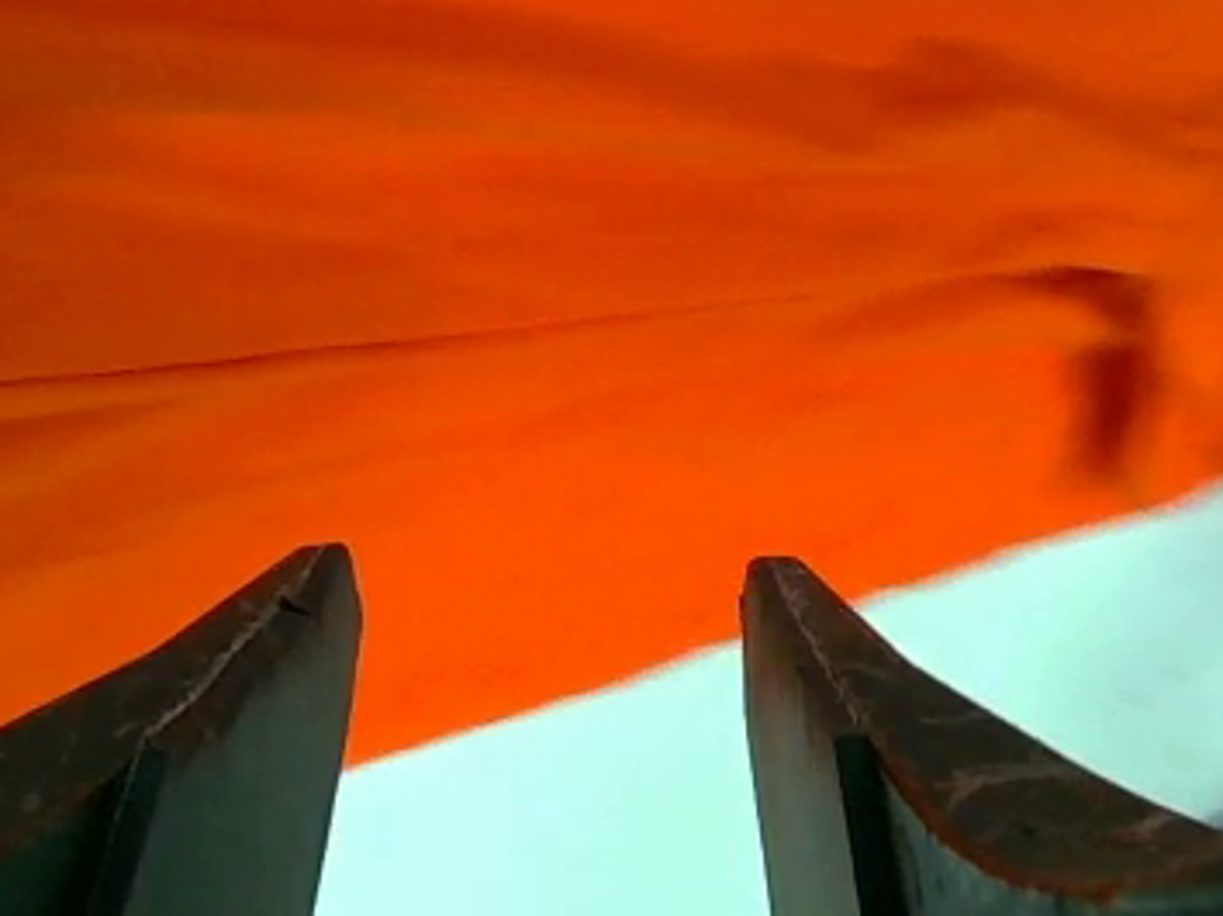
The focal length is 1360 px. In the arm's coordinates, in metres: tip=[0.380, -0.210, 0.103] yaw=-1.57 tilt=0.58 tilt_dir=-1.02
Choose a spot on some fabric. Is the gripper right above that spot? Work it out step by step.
Fabric: pixel (561, 133)
Going straight down, the gripper lands at: (305, 287)
Offset right in the image ≈ 0.044 m
Offset up in the image ≈ 0.017 m
Image right, in the arm's axes = (cos(yaw), sin(yaw)) = (cos(-1.57), sin(-1.57)) = (0.001, -1.000)
Image up, in the arm's axes = (-sin(yaw), cos(yaw)) = (1.000, 0.001)
Move = offset right × image right + offset up × image up = 0.044 × (0.001, -1.000) + 0.017 × (1.000, 0.001) = (0.017, -0.044) m
Goal = tip + move = (0.380, -0.210) + (0.017, -0.044) = (0.397, -0.254) m
Distance to move = √(0.017² + (-0.044)²) = 0.047 m
Lined up (within 0.02 m)? 0.047 ≥ 0.02, so no
